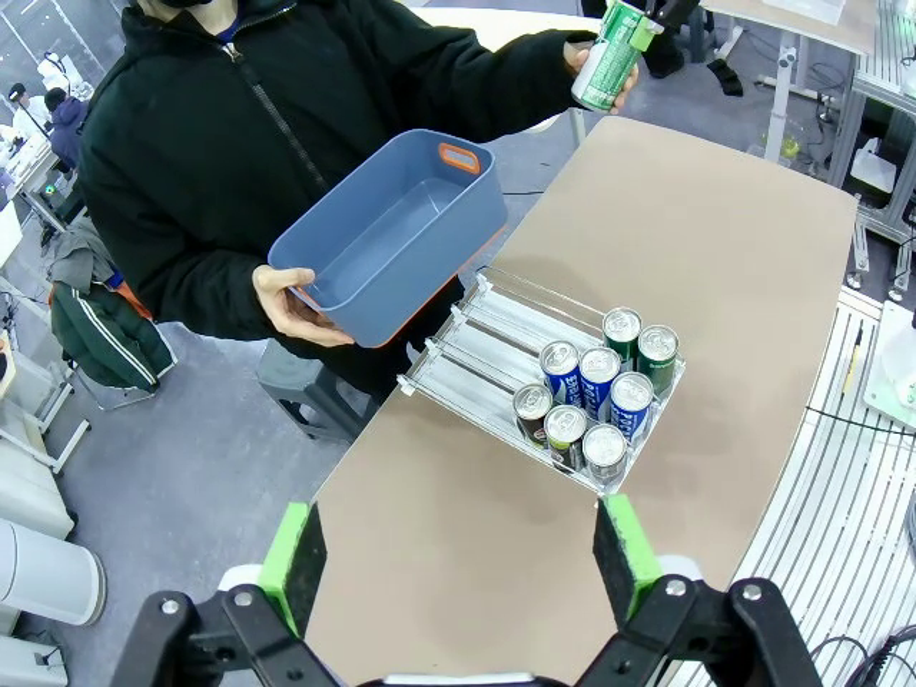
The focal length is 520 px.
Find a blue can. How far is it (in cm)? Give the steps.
Position in the image: (631, 390)
Endpoints: (611, 406), (649, 406)
Size in pixels = 649 − 611 = 38 px
True size ≈ 4.5 cm
Distance from the camera = focal length × true size / size in pixels = 520 × 4.5 / 38 = 61.6 cm
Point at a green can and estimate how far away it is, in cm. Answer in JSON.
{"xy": [656, 357], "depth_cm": 60.5}
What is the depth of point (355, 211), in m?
0.695
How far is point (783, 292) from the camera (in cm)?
74.0
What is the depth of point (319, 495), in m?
0.790
